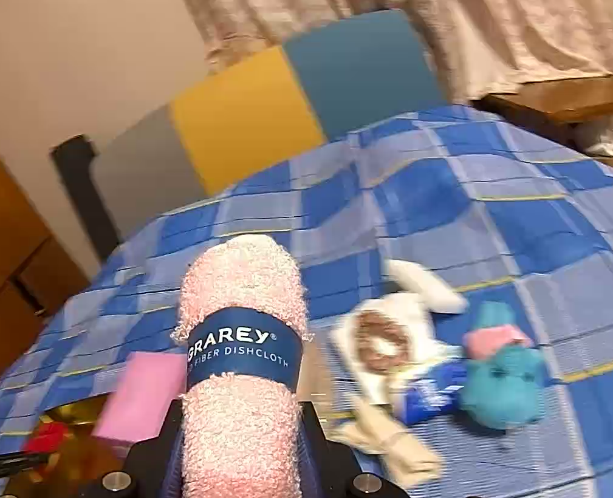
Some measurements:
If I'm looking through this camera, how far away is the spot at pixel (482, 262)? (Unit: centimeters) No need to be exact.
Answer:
45
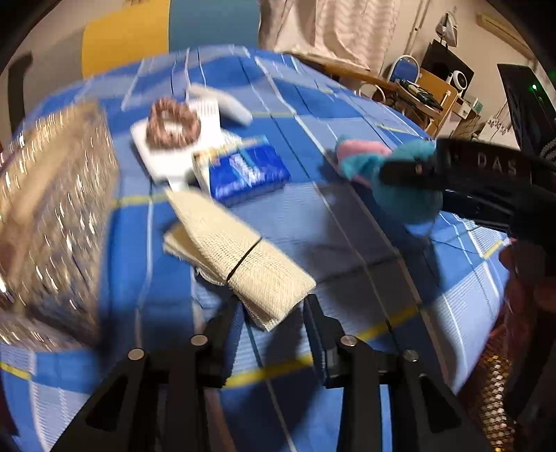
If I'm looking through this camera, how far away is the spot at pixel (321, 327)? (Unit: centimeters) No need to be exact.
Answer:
8
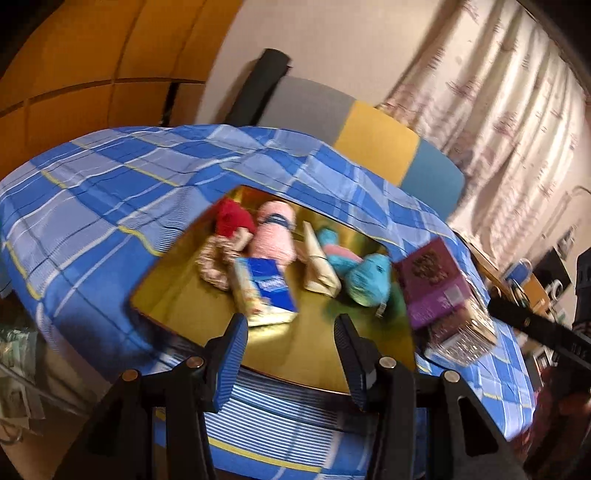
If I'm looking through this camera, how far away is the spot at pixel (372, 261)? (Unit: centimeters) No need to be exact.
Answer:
29
